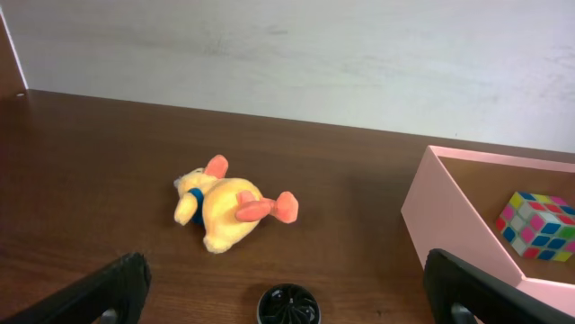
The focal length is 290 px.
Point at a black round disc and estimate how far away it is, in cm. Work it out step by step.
Pixel: (288, 306)
Opposite edges: (259, 303), (316, 303)
Size in the image = 316 - 259 = 57 px
Actual size ≈ 4.8 cm
Depth = focal length * actual size / size in the image = 290 * 4.8 / 57 = 24.4 cm
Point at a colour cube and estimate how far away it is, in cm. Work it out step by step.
Pixel: (535, 220)
Opposite edges: (533, 257), (540, 195)
Size in the image = sqrt((540 - 533)^2 + (257 - 195)^2) = 62 px
Actual size ≈ 7.6 cm
Depth = focal length * actual size / size in the image = 290 * 7.6 / 62 = 35.5 cm
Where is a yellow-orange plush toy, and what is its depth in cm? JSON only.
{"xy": [225, 203], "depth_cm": 29.5}
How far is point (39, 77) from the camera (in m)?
0.595
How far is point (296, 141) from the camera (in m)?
0.539
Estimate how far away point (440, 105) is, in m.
0.595
